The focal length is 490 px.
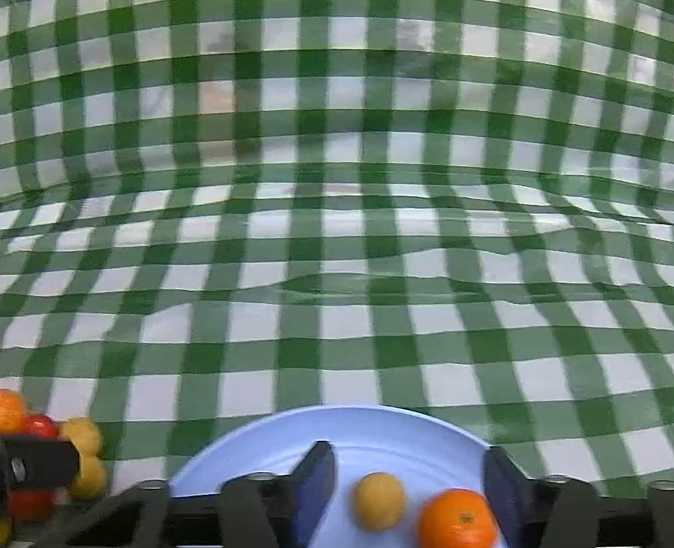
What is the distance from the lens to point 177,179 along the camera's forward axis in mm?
463

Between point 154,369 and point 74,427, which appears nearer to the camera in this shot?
point 74,427

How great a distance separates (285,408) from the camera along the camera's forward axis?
0.267 metres

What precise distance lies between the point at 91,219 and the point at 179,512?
0.420m

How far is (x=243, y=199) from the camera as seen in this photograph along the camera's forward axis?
0.435 metres

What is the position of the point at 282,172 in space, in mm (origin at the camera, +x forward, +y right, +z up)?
(471, -53, 98)

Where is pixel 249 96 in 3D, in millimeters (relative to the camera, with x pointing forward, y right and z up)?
(438, -84, 166)

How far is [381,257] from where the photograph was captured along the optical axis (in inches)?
14.62

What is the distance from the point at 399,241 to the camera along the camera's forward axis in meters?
0.392

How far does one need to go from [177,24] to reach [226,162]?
0.145 metres

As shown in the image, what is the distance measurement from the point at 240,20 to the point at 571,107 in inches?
12.84

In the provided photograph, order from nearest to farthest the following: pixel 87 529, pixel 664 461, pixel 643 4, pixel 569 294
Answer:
1. pixel 87 529
2. pixel 664 461
3. pixel 569 294
4. pixel 643 4

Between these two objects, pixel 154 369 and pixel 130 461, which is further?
pixel 154 369

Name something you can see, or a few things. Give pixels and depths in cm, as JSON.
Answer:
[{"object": "light blue plate", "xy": [387, 423], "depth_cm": 23.8}, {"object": "small yellow fruit", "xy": [379, 501], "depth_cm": 20.2}, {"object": "orange mandarin", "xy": [456, 527], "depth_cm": 18.4}]

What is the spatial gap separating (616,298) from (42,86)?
22.06 inches

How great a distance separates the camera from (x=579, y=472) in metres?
0.234

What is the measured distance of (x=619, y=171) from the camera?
1.522ft

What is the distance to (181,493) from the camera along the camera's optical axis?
0.202 meters
